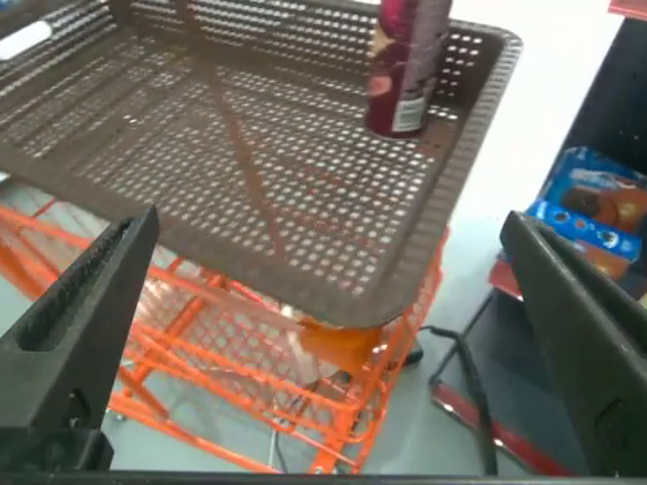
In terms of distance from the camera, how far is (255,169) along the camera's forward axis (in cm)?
43.0

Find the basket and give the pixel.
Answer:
(201, 148)

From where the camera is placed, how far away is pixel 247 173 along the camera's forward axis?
1.404 feet

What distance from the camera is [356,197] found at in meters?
0.403

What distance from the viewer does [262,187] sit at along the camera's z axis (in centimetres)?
41.5

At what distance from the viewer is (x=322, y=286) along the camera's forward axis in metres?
0.280

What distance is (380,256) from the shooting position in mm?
354

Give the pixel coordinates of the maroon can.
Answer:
(405, 68)

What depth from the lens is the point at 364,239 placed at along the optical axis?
36.9 centimetres

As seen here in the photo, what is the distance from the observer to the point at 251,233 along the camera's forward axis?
0.380 metres
